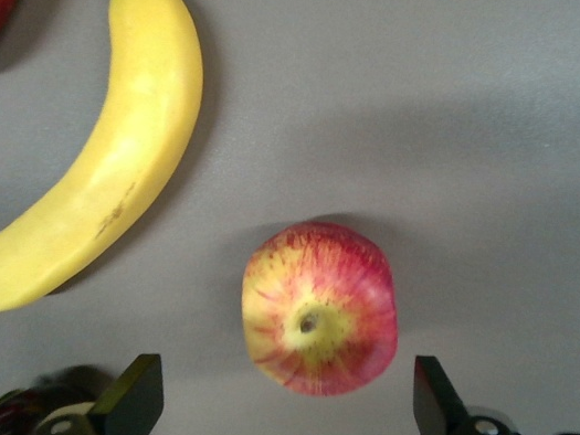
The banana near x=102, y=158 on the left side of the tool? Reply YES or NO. YES
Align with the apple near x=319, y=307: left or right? right
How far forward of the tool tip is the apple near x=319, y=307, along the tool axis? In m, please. 0.005 m
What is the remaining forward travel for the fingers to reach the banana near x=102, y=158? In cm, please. 2.5 cm
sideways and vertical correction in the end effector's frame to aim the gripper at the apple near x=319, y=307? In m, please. right by 0.012 m, up by 0.027 m
